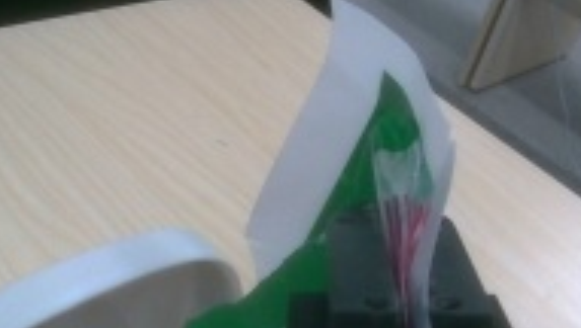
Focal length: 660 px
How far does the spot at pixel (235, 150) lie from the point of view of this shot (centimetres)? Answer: about 45.4 centimetres
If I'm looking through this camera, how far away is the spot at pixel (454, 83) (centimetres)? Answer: about 192.5 centimetres
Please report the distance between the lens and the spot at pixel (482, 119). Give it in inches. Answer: about 72.5 inches
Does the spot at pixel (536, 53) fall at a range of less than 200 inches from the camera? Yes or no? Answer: yes
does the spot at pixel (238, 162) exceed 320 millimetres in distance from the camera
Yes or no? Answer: yes
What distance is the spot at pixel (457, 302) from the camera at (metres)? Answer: about 0.081 metres
